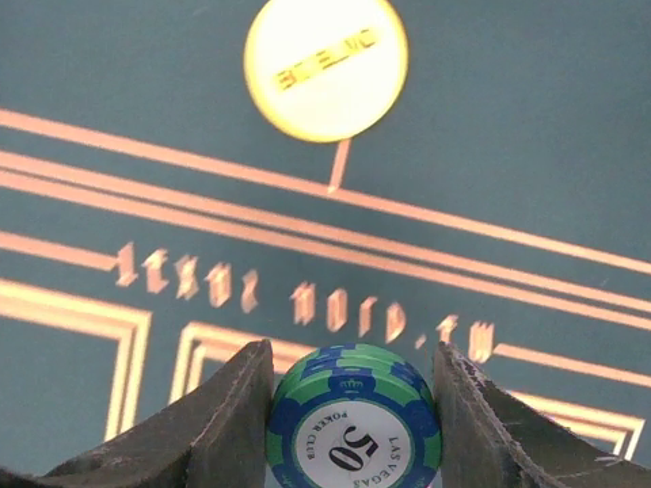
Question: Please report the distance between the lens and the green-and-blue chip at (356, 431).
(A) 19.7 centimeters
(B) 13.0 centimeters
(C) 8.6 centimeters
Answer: B

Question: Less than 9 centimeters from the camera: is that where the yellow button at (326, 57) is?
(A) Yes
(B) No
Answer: B

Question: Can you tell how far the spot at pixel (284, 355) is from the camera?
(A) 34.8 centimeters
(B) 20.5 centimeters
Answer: B

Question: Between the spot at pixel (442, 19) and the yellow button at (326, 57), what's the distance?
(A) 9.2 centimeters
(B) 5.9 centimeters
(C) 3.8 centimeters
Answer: C

